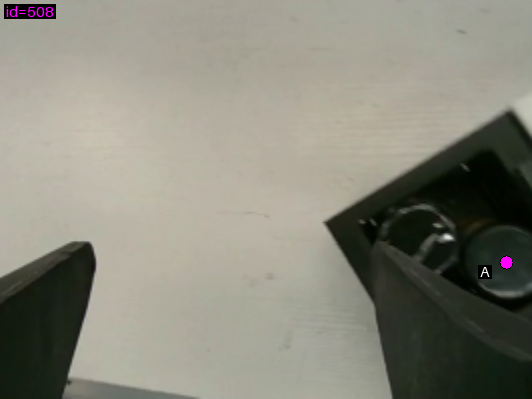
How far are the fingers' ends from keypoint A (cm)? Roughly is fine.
approx. 16 centimetres

